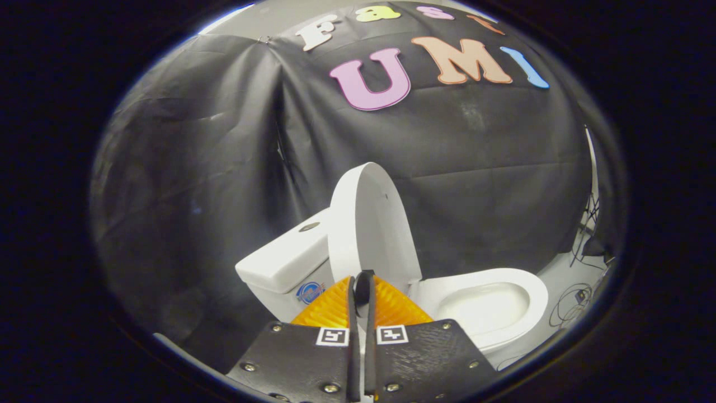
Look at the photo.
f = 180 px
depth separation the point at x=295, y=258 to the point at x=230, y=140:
0.232 meters.
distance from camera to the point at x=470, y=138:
0.556 meters.
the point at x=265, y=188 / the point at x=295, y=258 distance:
0.442 meters.
